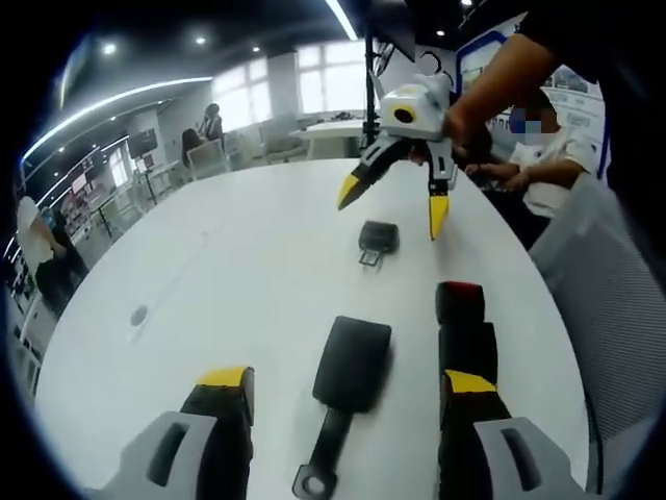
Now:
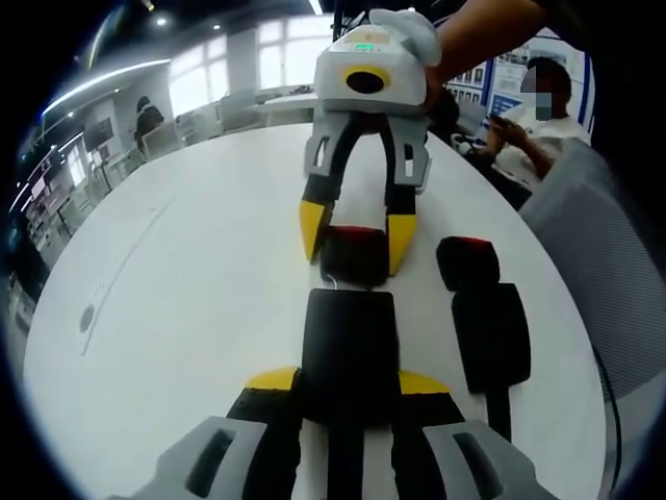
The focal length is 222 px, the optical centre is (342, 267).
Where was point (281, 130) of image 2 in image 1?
[321, 165]
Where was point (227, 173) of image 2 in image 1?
[271, 207]
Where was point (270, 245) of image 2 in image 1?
[304, 278]
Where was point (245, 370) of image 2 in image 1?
[275, 369]
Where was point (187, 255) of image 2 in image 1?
[237, 279]
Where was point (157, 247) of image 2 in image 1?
[209, 268]
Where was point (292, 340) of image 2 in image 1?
[314, 351]
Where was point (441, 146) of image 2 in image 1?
[468, 183]
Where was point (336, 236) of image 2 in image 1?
moved
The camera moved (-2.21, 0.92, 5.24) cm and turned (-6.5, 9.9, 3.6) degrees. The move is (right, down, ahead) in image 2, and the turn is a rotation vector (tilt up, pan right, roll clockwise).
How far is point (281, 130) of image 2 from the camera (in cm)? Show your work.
Same point in image 1: (321, 165)
Lens distortion: too large to triangulate
Estimated depth ≈ 55.3 cm
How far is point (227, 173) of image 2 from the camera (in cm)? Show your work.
Same point in image 1: (271, 207)
Lens distortion: too large to triangulate
Estimated depth ≈ 33.6 cm
